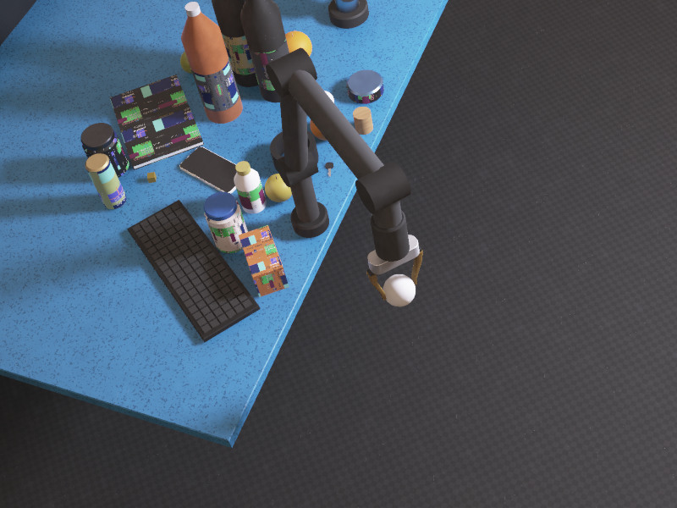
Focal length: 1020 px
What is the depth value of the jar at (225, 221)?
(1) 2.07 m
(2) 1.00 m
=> 1
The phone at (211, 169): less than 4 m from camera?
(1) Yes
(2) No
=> 1
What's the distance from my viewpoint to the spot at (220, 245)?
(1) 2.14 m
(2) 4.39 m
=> 1
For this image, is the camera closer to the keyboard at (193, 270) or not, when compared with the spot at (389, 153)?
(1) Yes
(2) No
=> 1
